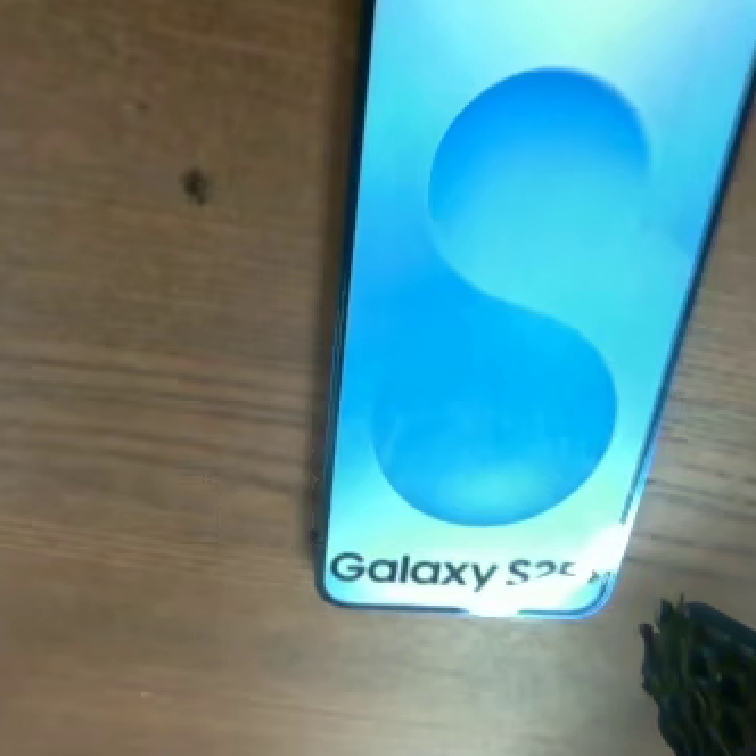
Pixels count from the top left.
- how far sideways is the phone from the tool tip
- Right 45 millimetres
- i need the depth for the phone
- About 158 millimetres
- What's the image-vertical offset of the phone from the gripper's line in the wrist camera?
- Up 16 millimetres
